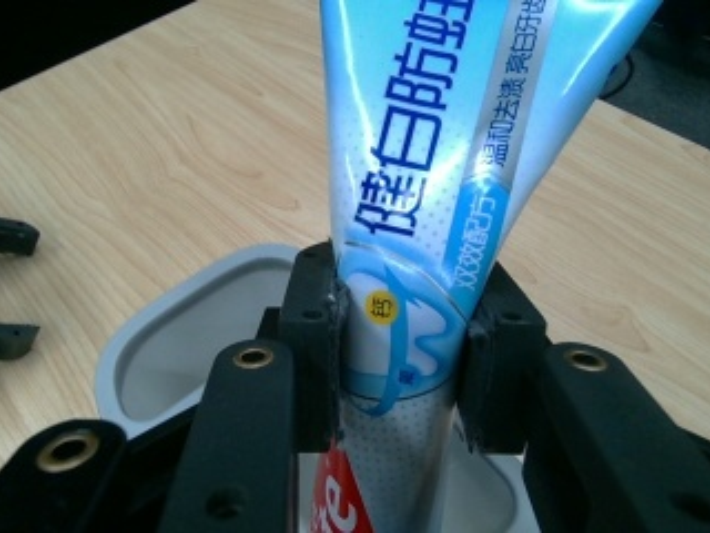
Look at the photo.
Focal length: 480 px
<question>Estimate the distance between the camera and the grey-white bin near (183, 323).</question>
<answer>154 millimetres</answer>
<question>Estimate the distance between the camera and pixel (158, 305).</question>
<answer>147 millimetres</answer>
<question>Estimate the distance between the camera and pixel (234, 285).</question>
<answer>159 millimetres</answer>
<question>Estimate the distance between the camera and pixel (473, 189).</question>
<answer>75 millimetres</answer>
<question>Estimate the distance between the camera and pixel (551, 309).</question>
<answer>269 millimetres</answer>
<question>Estimate the distance between the camera and pixel (85, 187).</question>
<answer>334 millimetres</answer>
<question>Checking: how far is pixel (378, 238) from my camera right now?</question>
<answer>79 millimetres</answer>
<question>depth of pixel (156, 227)</question>
<answer>311 millimetres</answer>
